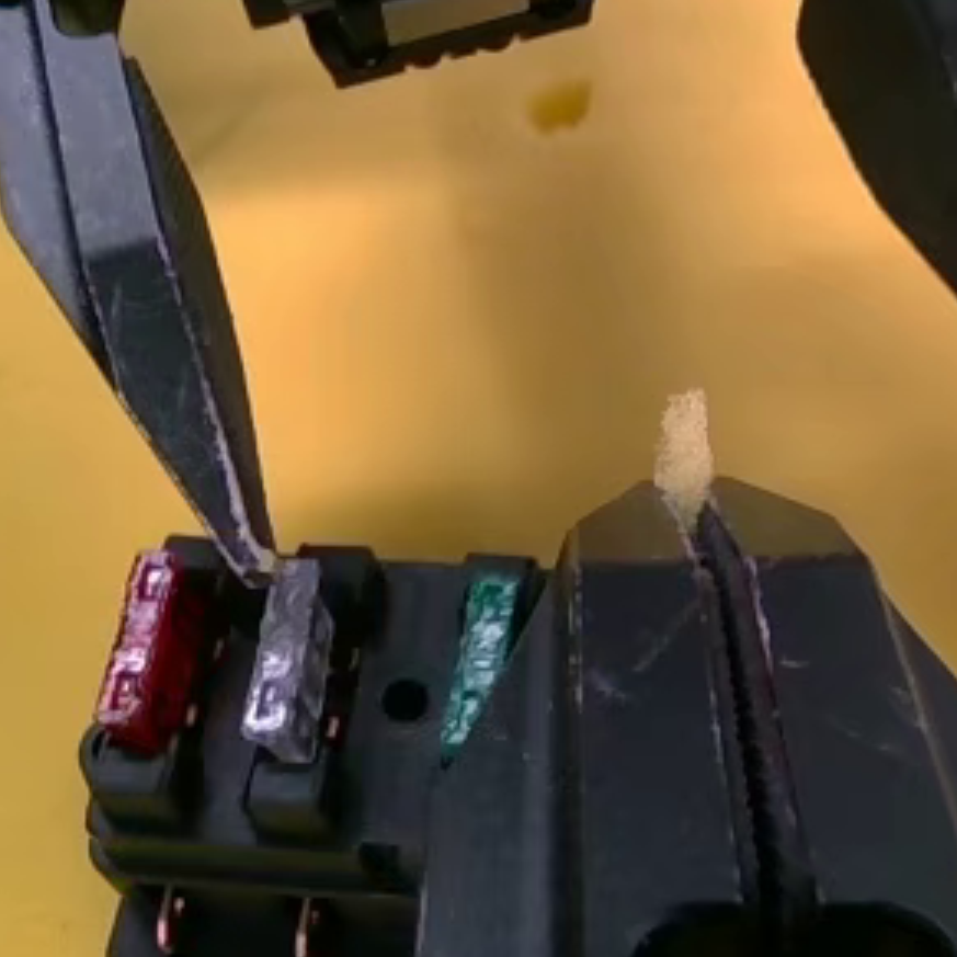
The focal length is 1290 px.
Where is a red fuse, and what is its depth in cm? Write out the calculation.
Pixel: (146, 702)
Endpoints: (132, 750), (180, 562)
Span in pixels = sqrt((180 - 132)^2 + (750 - 562)^2) = 194 px
True span ≈ 2.0 cm
Depth = focal length * true span / span in pixels = 1290 * 2.0 / 194 = 13.3 cm
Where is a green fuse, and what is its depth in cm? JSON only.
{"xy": [494, 596], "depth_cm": 13.6}
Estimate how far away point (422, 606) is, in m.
0.14
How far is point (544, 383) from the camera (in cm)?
18.2
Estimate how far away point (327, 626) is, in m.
0.13
